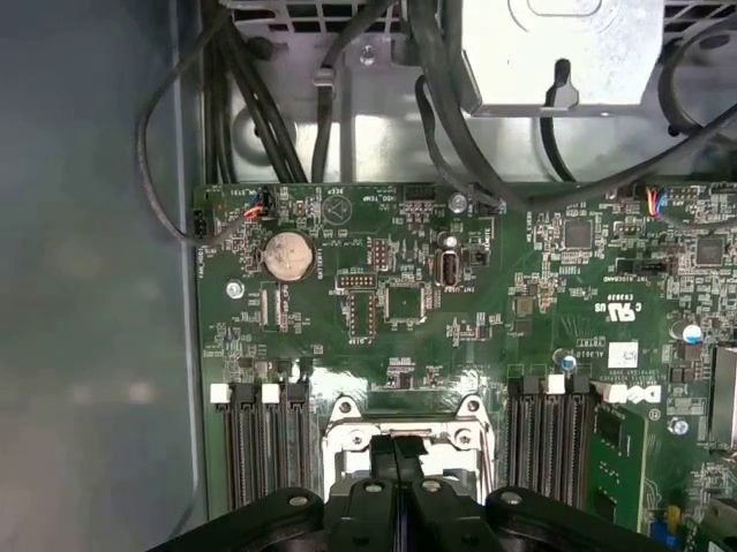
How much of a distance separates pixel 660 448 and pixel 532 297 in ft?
0.30

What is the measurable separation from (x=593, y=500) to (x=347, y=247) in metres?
0.15

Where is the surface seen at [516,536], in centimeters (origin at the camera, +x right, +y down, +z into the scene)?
(3.3, 5.9, 10.2)

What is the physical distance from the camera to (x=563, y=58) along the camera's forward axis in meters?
0.11

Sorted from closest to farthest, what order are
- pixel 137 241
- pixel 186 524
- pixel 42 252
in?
pixel 42 252 → pixel 137 241 → pixel 186 524

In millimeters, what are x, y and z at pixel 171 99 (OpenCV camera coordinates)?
(-75, -67, 174)

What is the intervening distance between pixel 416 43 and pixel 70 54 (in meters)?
0.09

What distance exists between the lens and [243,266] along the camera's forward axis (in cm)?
19.4

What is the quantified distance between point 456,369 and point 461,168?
8.8 cm

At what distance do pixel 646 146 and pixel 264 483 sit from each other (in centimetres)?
22.7

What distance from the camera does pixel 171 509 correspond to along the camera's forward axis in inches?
6.73

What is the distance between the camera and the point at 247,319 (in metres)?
0.20

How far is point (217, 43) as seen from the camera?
0.19 metres

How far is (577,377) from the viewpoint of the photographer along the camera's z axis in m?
0.18

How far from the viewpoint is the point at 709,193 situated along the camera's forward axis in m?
0.19

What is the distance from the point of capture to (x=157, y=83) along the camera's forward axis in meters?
0.16

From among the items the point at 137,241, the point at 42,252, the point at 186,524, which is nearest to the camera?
the point at 42,252

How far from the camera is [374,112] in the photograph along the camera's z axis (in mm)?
202

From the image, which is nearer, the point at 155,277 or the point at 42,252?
the point at 42,252

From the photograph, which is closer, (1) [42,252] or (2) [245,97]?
(1) [42,252]

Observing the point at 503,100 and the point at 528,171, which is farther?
the point at 528,171

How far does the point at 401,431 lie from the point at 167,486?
9.4cm

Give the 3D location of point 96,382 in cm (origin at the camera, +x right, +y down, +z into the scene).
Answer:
(-7.5, 2.9, 12.5)
